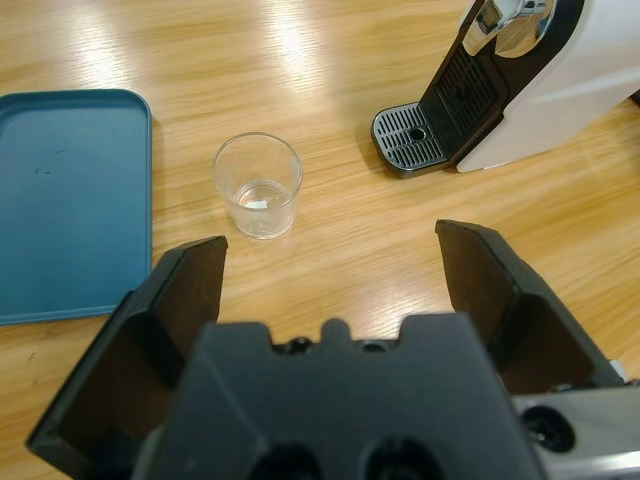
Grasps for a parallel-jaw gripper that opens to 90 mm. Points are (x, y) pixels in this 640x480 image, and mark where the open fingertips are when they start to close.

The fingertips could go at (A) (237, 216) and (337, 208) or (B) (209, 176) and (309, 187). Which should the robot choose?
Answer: B

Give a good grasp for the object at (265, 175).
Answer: [[206, 185], [308, 181]]

